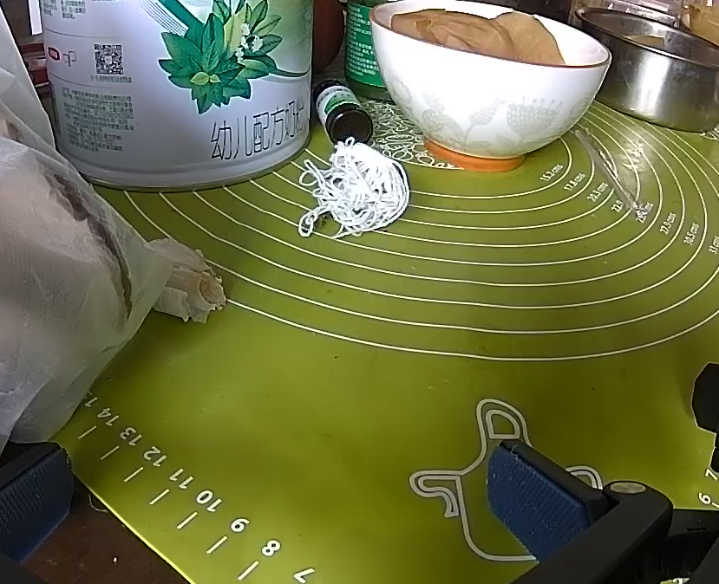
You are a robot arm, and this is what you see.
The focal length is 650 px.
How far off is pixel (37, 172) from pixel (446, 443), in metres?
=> Around 0.122 m, point to point.
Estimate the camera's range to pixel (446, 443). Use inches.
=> Approximately 6.7 in.
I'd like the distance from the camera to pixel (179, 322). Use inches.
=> Close to 7.9 in.
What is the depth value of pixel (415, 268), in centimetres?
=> Estimated at 23.3 cm.
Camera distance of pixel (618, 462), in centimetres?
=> Looks like 16.8 cm.
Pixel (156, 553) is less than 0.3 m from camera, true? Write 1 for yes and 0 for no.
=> 1
